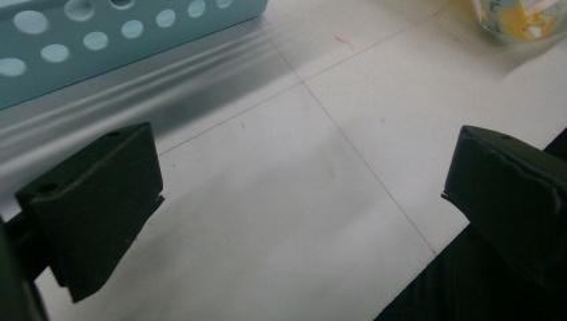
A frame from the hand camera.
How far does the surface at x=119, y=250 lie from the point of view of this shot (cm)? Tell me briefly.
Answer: The camera is separated from the surface at x=119, y=250 by 6.9cm.
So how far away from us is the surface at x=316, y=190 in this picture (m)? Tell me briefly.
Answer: From the viewpoint of this photo, the surface at x=316, y=190 is 0.133m away.
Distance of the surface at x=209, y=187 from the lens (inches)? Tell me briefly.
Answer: The surface at x=209, y=187 has a depth from the camera of 4.9in.
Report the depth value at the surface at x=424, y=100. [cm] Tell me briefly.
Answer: Along the camera's viewing axis, the surface at x=424, y=100 is 16.6cm out.
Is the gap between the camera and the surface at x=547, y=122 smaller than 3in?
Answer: No.
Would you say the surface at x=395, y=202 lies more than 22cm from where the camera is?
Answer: No.
